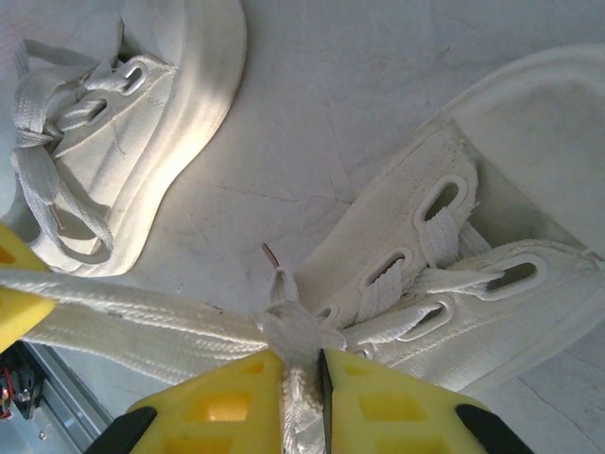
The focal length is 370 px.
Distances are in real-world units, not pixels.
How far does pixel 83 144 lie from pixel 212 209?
0.293 feet

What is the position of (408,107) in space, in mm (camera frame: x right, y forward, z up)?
(56, 187, 61)

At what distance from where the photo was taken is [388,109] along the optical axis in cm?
19.2

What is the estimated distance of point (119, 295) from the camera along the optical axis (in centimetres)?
9.0

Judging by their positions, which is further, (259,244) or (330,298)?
(259,244)

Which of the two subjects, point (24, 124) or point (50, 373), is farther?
point (50, 373)

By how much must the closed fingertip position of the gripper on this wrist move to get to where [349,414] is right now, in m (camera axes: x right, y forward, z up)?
(0.007, -0.031, 0.004)

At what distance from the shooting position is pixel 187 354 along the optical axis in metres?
0.106

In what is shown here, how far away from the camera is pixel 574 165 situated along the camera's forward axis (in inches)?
4.41

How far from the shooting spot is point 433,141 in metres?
0.139

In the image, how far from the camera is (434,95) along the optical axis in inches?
7.08

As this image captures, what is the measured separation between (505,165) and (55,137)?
0.805ft

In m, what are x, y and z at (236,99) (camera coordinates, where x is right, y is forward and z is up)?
(-0.041, 0.247, 0.086)

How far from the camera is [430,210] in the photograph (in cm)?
13.9

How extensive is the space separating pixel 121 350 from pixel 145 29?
18.9cm

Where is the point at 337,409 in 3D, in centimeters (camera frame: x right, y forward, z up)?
(0.7, 6.4, -3.1)

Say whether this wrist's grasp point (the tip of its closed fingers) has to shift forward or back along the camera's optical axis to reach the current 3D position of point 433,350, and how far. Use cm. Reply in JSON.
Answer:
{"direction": "forward", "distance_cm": 4.3}

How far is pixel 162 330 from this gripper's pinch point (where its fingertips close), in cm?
4.2

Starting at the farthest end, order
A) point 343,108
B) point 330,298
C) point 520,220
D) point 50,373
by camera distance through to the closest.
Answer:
1. point 50,373
2. point 343,108
3. point 330,298
4. point 520,220

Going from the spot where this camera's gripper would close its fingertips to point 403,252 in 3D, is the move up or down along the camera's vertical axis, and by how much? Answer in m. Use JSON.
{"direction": "up", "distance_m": 0.026}

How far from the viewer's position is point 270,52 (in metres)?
0.230

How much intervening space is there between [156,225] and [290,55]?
16.9 centimetres

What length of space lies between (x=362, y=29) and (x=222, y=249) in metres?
0.163

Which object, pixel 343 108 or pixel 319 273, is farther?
pixel 343 108

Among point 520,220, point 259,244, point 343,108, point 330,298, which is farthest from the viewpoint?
point 259,244

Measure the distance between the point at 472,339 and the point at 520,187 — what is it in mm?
55

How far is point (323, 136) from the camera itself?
214 mm
